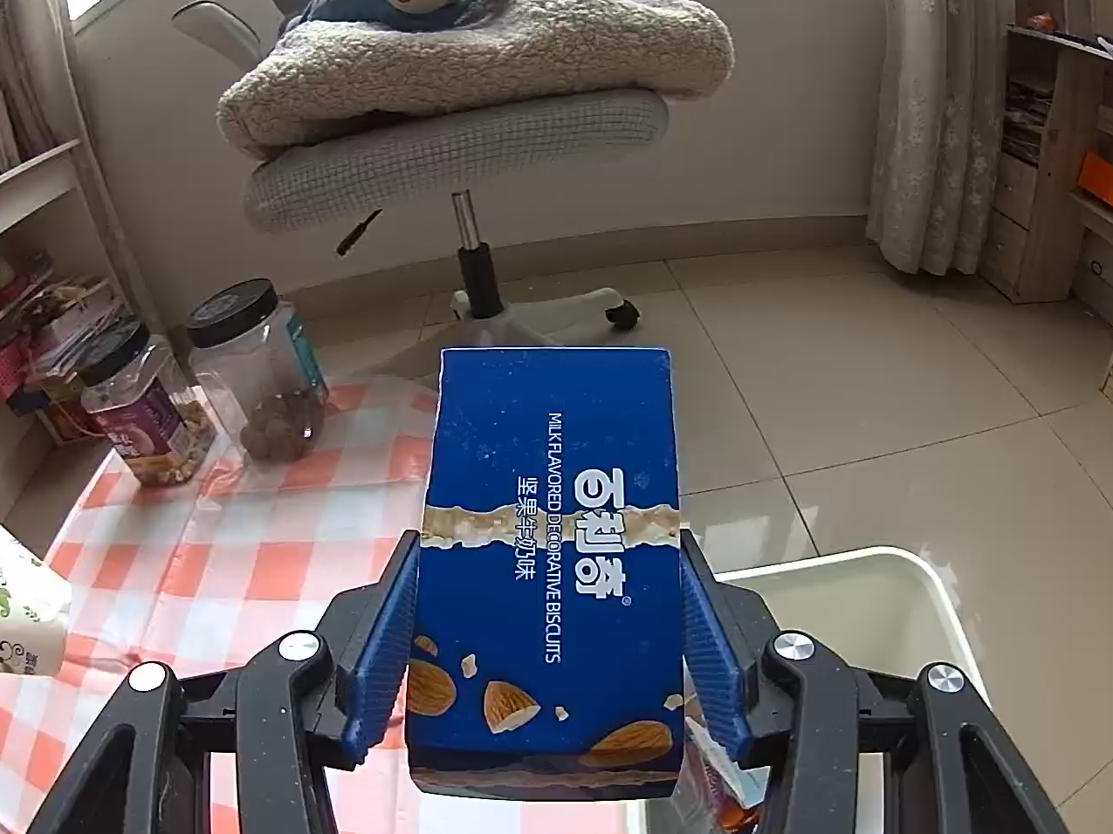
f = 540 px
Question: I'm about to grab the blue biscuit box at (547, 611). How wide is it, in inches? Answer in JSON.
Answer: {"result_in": 2.1}

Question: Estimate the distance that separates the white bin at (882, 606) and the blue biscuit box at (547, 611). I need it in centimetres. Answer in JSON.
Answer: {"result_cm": 34.6}

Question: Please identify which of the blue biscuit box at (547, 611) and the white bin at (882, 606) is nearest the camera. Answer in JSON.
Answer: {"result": "blue biscuit box"}

